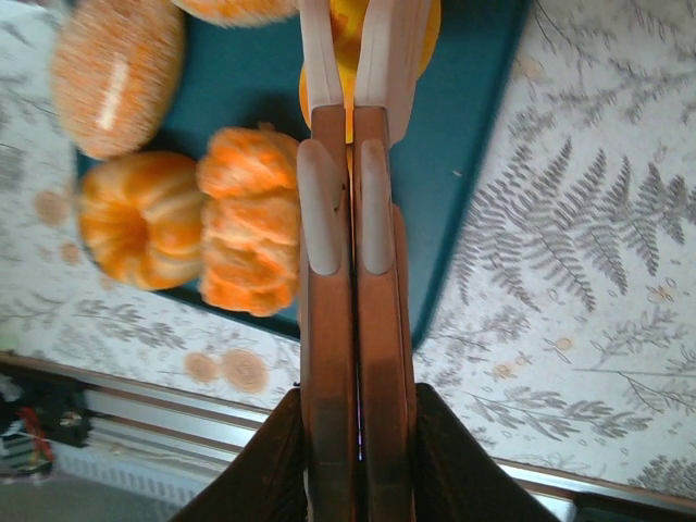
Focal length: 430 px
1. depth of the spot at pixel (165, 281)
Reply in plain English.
About 26.4 cm.
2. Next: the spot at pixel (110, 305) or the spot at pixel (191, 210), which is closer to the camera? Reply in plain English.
The spot at pixel (191, 210) sits closer.
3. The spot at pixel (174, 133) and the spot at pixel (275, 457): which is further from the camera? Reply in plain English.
The spot at pixel (174, 133).
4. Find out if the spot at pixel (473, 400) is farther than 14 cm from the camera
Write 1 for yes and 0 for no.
1
